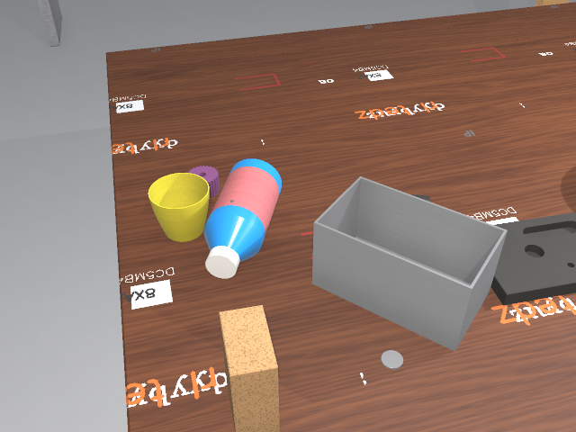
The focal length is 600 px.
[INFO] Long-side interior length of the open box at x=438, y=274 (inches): 5.6
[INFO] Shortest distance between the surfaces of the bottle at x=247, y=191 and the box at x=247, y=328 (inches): 4.1
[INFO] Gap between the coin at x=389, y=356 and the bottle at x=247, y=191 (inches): 6.0
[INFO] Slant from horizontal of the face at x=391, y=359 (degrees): 0
